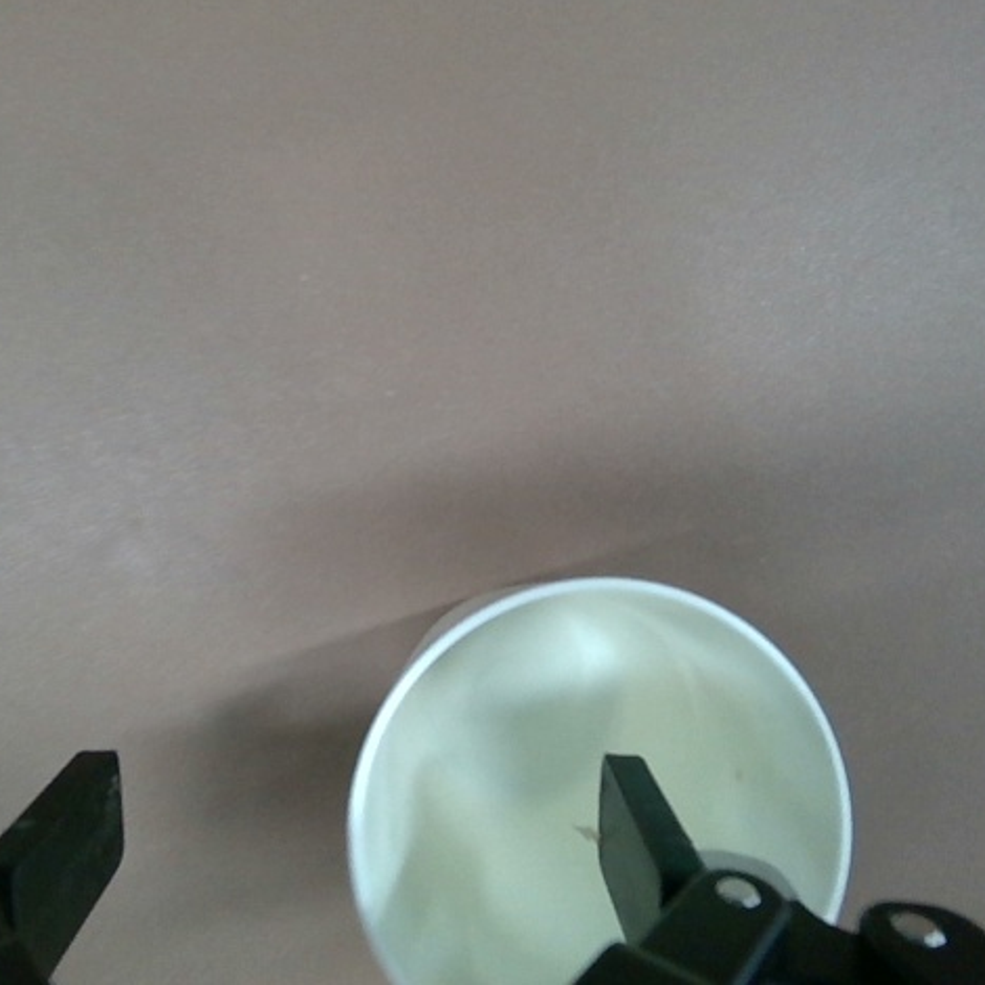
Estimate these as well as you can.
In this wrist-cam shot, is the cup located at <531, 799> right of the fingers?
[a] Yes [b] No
[a] Yes
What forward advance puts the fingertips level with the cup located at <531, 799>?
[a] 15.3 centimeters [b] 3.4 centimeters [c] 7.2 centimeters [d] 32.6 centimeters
[b] 3.4 centimeters
